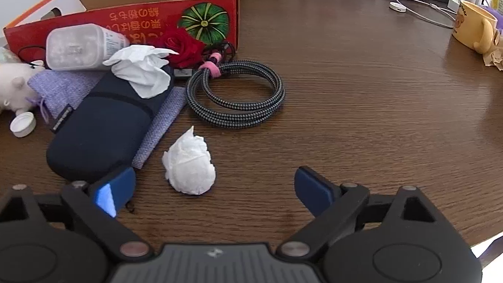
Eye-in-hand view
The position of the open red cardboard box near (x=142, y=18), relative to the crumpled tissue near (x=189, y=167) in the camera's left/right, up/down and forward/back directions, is 3 inches to the left, 6 inches up and 5 inches forward.
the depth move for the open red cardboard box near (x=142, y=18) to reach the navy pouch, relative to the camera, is closer
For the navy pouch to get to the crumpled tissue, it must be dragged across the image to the right.
